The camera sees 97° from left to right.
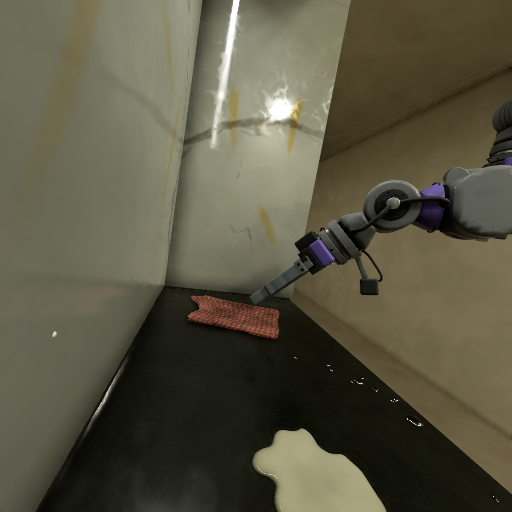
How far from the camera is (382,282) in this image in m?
2.710

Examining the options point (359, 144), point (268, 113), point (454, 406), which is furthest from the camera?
point (359, 144)

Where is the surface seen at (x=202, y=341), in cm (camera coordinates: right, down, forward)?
(-7.7, 12.3, 32.5)

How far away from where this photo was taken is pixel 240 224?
570 millimetres

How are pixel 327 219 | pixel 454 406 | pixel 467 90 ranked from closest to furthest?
pixel 454 406 < pixel 467 90 < pixel 327 219

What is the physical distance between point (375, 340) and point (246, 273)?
2.722 m

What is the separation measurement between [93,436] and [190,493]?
84 millimetres

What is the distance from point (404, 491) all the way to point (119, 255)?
286 mm

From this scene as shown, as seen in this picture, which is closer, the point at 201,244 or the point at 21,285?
the point at 21,285

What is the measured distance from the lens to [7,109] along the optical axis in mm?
71

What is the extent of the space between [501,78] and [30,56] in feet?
10.052

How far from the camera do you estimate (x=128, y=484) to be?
5.55 inches

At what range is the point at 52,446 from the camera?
0.421 ft

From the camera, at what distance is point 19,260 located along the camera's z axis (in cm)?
8.4

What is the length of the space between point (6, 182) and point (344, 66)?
9.175 ft

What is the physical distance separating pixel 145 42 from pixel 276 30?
510 millimetres

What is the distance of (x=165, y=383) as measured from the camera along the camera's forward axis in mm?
231

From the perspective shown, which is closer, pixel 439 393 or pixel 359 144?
pixel 439 393

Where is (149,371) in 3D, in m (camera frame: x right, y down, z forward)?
(-0.115, 0.125, 0.245)

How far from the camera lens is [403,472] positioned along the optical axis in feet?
0.592

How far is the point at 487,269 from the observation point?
1759 mm

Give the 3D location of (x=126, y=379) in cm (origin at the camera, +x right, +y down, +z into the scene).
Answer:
(-13.0, 12.4, 22.7)

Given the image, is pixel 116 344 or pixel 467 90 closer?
pixel 116 344
